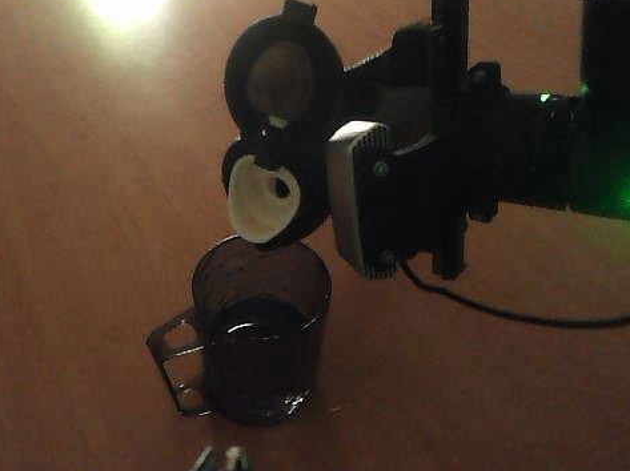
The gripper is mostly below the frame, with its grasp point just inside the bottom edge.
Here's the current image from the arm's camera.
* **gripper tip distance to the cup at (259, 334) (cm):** 10.0
